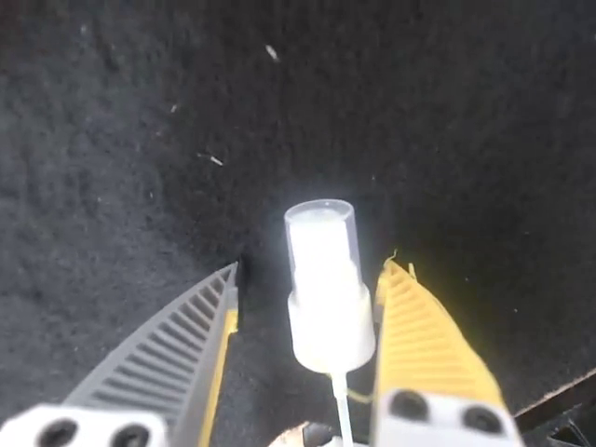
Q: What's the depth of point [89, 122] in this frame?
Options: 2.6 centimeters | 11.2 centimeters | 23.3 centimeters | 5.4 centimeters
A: 11.2 centimeters
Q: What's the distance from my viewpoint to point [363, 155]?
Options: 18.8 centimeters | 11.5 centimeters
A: 11.5 centimeters
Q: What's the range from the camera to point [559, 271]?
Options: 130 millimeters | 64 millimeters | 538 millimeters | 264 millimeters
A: 130 millimeters
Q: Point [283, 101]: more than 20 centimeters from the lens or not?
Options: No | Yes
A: No
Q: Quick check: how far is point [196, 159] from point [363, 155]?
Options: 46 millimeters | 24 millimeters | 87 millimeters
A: 46 millimeters
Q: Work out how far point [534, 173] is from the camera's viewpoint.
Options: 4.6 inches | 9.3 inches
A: 4.6 inches
